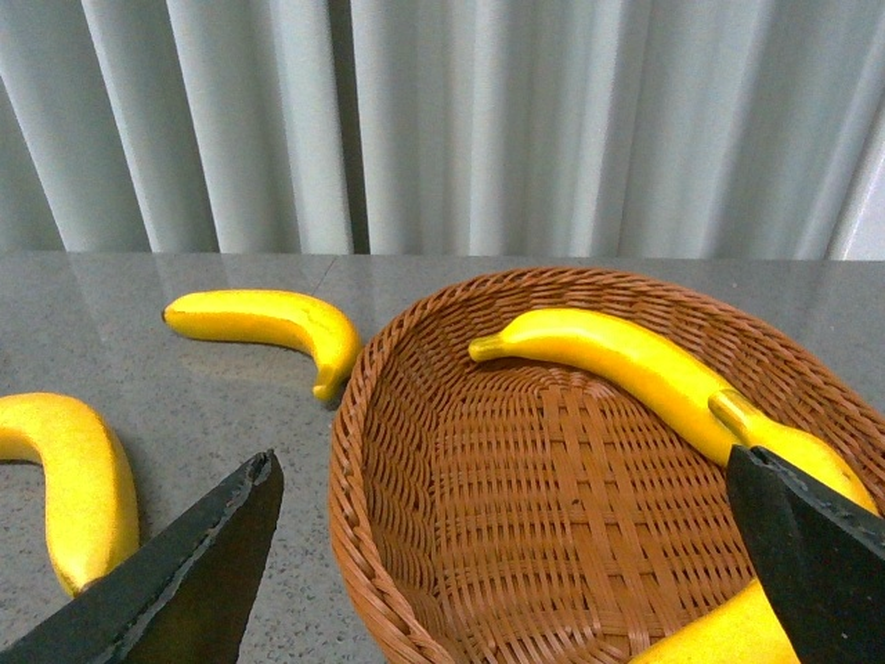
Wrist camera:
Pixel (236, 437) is 0 millimeters above the table.
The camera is 230 millimeters above the table.
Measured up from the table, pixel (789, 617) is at 148 millimeters.
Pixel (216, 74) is 186 millimeters above the table.
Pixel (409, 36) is 219 millimeters above the table.
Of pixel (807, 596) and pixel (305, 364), pixel (807, 596) is higher.
